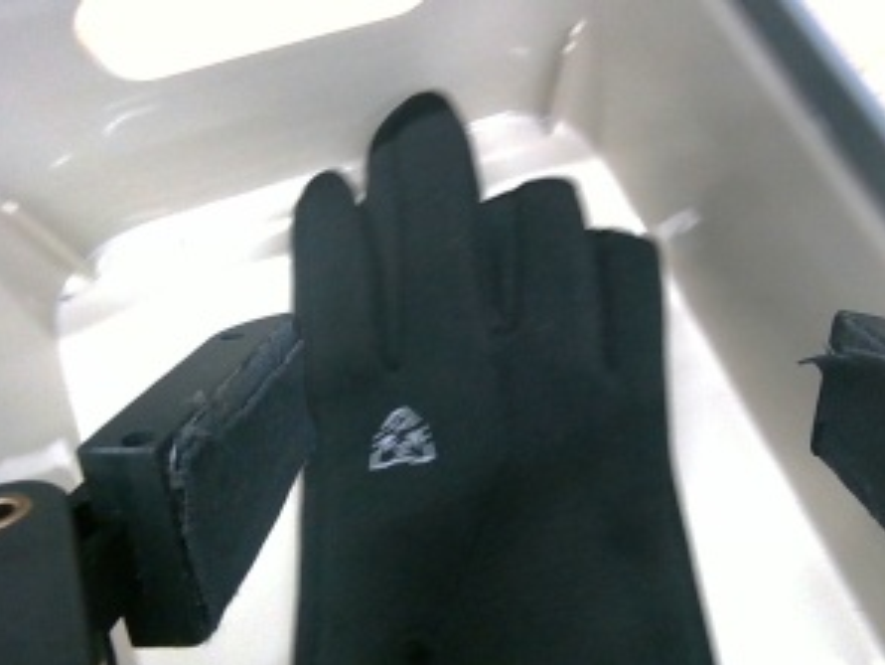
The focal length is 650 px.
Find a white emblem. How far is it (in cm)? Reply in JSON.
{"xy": [400, 439], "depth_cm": 17.5}
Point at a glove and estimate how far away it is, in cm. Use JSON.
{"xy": [499, 594], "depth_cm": 16.4}
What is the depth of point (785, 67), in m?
0.138
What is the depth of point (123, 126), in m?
0.165
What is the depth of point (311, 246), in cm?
19.0
